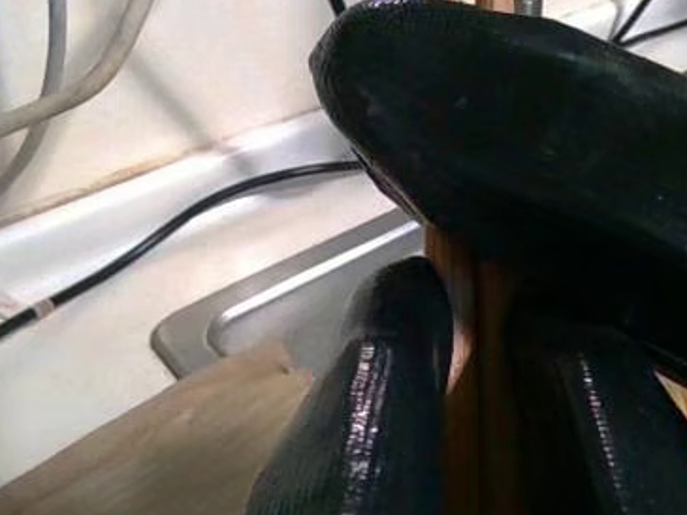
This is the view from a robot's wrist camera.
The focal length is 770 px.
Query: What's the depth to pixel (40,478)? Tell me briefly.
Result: Somewhere near 0.28 meters.
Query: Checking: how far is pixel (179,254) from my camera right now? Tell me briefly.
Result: It's roughly 0.40 meters from the lens.
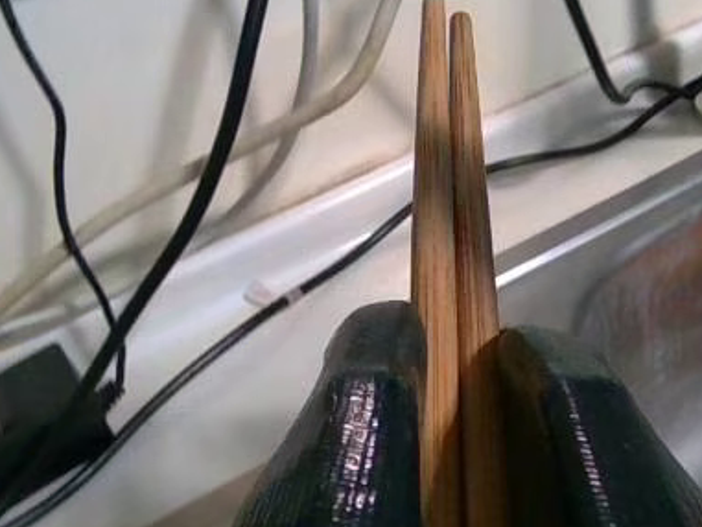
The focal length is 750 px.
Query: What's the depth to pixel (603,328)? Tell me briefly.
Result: Somewhere near 0.36 meters.
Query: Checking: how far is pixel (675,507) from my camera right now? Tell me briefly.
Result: It's roughly 0.06 meters from the lens.
